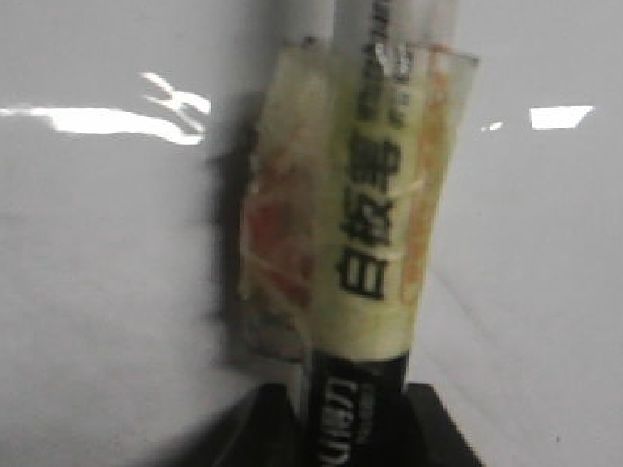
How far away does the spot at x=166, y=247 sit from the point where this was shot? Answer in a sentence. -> It's 4.2 inches away.
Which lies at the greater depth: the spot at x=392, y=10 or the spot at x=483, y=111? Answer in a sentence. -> My answer is the spot at x=483, y=111.
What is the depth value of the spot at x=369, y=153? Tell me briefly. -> 3.5 inches, roughly.
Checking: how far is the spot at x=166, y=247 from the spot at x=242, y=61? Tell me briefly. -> About 1.1 inches, straight-line.
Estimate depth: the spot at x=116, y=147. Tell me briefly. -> Close to 4.0 inches.
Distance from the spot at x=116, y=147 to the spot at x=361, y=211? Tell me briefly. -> About 1.4 inches, straight-line.
